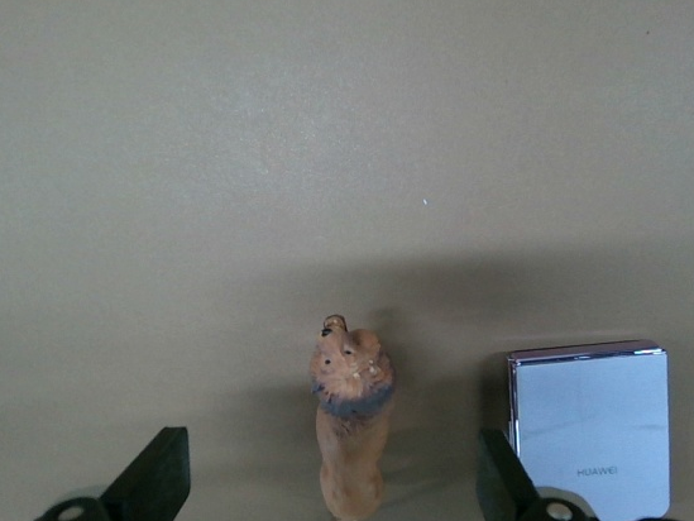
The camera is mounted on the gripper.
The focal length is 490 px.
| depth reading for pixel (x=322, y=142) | 236 millimetres |
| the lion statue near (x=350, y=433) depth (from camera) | 193 millimetres |
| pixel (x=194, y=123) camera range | 239 millimetres |
